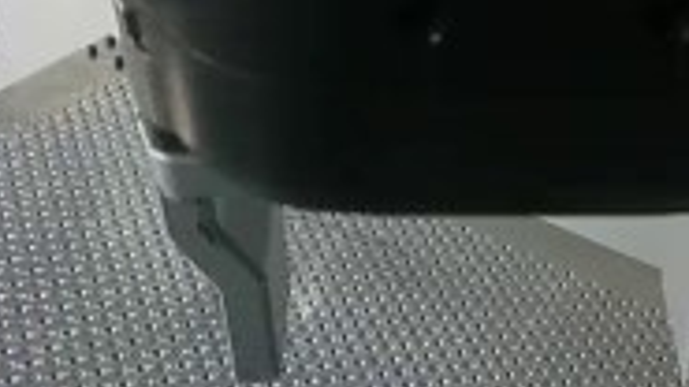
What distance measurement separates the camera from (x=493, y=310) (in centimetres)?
91.1

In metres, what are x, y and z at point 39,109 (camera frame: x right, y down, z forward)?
(-0.270, -0.073, 1.028)

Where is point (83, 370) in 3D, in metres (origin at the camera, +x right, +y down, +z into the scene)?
(-0.176, 0.120, 0.767)

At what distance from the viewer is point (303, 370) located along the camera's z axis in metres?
0.808

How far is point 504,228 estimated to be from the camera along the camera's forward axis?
1.013 meters

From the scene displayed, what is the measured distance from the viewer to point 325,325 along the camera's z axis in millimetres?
853

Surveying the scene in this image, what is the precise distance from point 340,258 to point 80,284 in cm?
21.1

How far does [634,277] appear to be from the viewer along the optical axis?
3.244 feet

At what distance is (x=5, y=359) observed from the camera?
76.3cm

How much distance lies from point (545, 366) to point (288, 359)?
20.3 centimetres

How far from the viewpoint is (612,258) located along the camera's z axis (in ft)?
3.307

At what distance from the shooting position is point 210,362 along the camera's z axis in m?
0.795

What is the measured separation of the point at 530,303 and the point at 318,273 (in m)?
0.178

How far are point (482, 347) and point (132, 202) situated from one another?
0.311 m

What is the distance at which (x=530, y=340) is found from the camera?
886 mm

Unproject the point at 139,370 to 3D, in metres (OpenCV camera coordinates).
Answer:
(-0.141, 0.122, 0.778)
